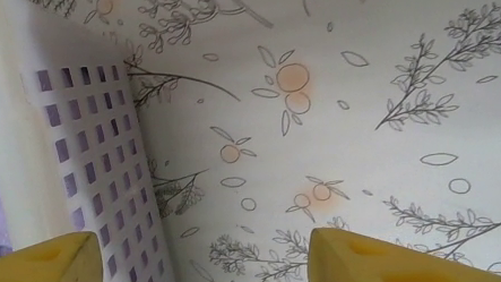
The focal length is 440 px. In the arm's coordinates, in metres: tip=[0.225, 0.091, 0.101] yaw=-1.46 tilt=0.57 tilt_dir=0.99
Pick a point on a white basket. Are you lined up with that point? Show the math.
White basket: at (51, 92)
Where the gripper would land: (302, 151)
Error right in the image ≈ -0.062 m
Error up in the image ≈ 0.029 m
Image right, in the arm's axes = (cos(yaw), sin(yaw)) = (cos(-1.46), sin(-1.46)) = (0.111, -0.994)
Image up, in the arm's axes = (-sin(yaw), cos(yaw)) = (0.994, 0.111)
Move = error right · image right + error up · image up = -0.062 · (0.111, -0.994) + 0.029 · (0.994, 0.111) = (0.022, 0.065) m
New position = tip + move = (0.225, 0.091) + (0.022, 0.065) = (0.247, 0.156) m
Distance to move = √(0.022² + 0.065²) = 0.069 m
Lined up (within 0.02 m)? 0.069 ≥ 0.02, so no
